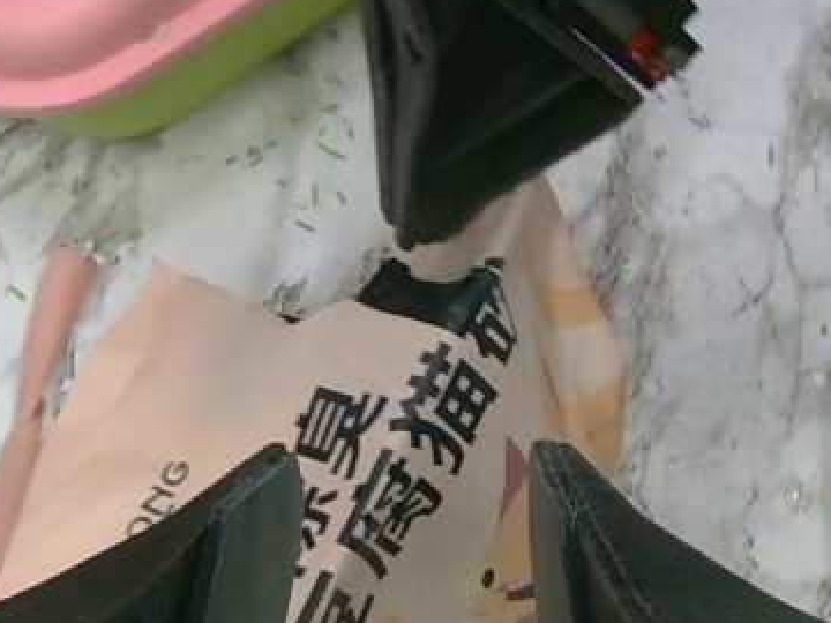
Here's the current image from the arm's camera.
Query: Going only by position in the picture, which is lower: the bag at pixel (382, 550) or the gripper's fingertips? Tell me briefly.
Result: The bag at pixel (382, 550) is lower in the picture.
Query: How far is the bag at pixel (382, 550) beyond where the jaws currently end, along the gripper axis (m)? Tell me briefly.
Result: Something like 0.023 meters.
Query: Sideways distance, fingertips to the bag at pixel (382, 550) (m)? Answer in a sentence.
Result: It's 0.011 meters to the left.
